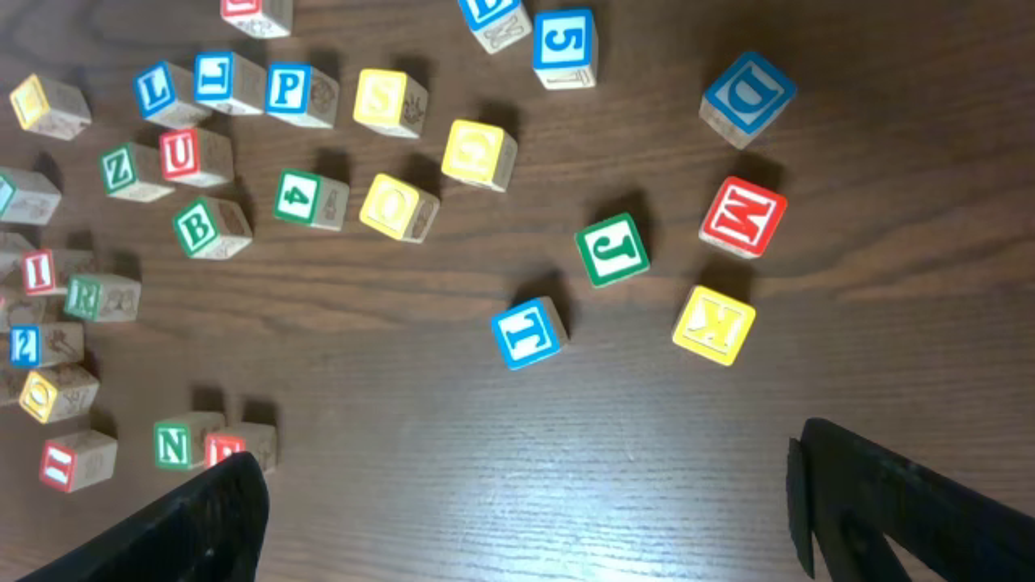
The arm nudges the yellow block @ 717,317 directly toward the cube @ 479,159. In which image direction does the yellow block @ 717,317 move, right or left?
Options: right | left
left
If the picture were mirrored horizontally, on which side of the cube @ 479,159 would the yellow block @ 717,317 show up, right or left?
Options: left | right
left
